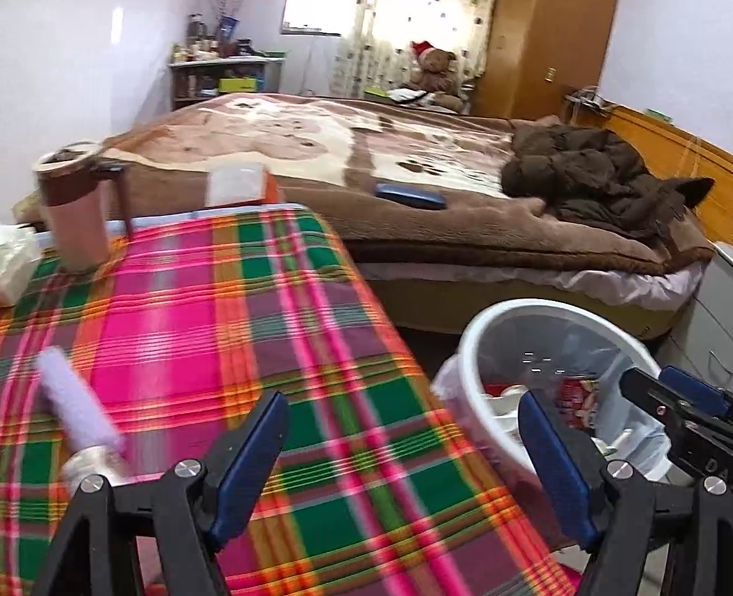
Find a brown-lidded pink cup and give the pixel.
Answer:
(74,212)

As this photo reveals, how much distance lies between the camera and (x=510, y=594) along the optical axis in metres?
0.146

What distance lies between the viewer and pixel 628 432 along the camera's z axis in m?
0.259

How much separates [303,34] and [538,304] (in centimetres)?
267.6

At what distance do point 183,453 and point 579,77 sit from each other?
7.752 ft

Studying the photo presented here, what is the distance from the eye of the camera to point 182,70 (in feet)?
6.211

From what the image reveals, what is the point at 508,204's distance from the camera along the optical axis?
0.744m

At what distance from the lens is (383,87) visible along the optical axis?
7.657 feet

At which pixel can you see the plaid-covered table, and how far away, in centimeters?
(181, 339), 28.0 centimeters

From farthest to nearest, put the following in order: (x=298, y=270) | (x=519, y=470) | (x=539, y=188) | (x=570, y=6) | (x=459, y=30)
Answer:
1. (x=459, y=30)
2. (x=570, y=6)
3. (x=539, y=188)
4. (x=298, y=270)
5. (x=519, y=470)

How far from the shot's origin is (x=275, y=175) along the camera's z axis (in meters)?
0.746

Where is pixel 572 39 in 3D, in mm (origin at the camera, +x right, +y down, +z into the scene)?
(1119, -1482, 1446)

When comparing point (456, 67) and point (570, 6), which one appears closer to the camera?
point (570, 6)

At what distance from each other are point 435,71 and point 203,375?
8.534 feet

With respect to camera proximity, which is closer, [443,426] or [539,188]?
[443,426]

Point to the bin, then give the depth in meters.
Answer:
(481,339), 0.334 meters

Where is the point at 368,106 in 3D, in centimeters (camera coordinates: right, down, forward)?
(-0.9, -93.6, 162.8)

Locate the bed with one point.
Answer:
(437, 184)

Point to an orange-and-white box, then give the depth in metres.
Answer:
[241, 184], 0.488 metres

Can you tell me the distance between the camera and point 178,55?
71.12 inches

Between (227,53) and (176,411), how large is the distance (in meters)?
2.641

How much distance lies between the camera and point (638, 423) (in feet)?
0.979
